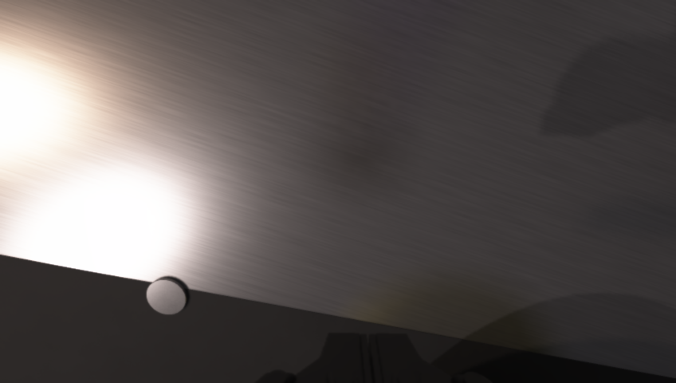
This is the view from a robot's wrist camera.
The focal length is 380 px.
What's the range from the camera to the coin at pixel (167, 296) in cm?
22.0 cm
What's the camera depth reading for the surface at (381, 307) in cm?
22.0 cm
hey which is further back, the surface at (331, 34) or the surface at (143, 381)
the surface at (143, 381)
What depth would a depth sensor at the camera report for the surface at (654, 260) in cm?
20.6 cm
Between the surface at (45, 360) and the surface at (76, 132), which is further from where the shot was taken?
the surface at (45, 360)
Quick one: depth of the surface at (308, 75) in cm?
18.5 cm
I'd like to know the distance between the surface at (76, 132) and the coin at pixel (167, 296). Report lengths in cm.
10.0 cm
